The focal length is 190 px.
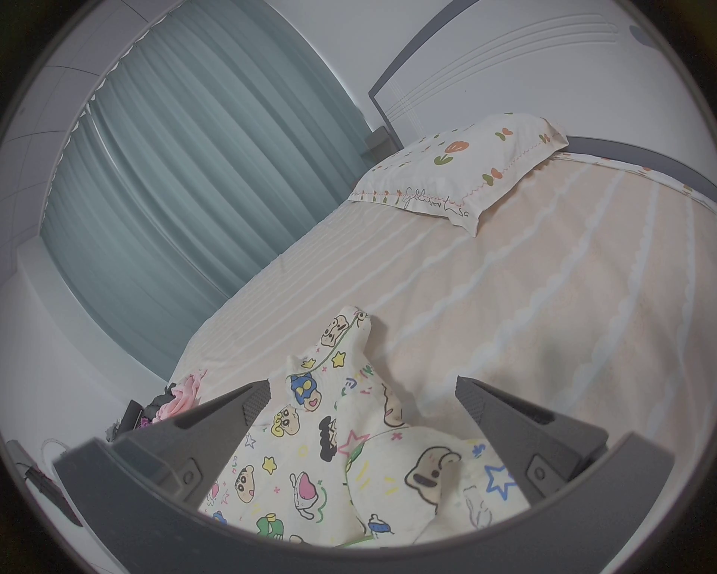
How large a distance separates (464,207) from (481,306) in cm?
15.9

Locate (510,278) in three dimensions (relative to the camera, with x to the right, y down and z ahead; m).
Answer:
(0.165, -0.010, 0.177)

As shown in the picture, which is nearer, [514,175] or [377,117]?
[514,175]

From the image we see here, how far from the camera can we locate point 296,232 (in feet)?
4.410

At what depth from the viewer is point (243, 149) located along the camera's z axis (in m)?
0.989

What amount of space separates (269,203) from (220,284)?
0.749 meters

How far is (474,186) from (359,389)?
318mm

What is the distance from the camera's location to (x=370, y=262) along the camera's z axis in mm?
376

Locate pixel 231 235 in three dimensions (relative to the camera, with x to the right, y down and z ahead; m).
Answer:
(-0.921, -0.370, 1.218)

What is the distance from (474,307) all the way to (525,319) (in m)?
0.053

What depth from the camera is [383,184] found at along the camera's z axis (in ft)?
1.858

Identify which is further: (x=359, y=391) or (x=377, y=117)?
(x=377, y=117)

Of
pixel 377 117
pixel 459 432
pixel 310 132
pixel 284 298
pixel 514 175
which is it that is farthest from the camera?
pixel 310 132

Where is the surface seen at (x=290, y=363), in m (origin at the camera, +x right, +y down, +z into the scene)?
(-0.100, 0.113, 0.266)

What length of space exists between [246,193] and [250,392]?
4.759 ft

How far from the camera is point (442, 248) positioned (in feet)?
0.914

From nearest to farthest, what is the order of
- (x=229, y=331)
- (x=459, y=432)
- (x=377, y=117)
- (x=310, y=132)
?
(x=459, y=432) → (x=229, y=331) → (x=377, y=117) → (x=310, y=132)

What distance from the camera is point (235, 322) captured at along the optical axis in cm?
67.2

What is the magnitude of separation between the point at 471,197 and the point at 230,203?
1441mm

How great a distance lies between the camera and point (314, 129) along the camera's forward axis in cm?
107.5

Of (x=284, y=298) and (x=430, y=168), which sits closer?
(x=430, y=168)

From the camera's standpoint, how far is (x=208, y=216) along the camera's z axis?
1.108 metres

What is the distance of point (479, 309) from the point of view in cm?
17.8
